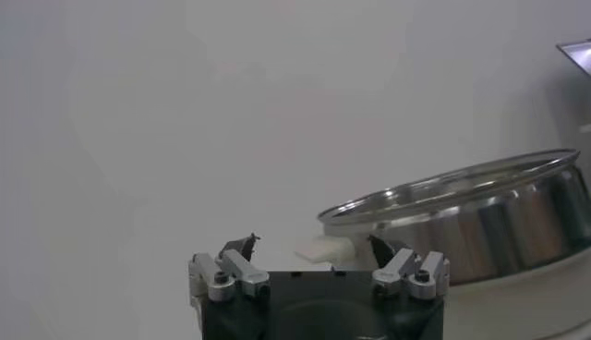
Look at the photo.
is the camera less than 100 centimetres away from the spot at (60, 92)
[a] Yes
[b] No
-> [a]
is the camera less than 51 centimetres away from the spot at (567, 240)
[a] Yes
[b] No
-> [a]
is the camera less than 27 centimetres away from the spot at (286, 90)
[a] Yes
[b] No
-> [b]
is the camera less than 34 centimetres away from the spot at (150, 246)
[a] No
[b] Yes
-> [a]
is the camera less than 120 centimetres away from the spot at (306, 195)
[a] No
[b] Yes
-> [b]
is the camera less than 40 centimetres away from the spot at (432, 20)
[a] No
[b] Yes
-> [a]
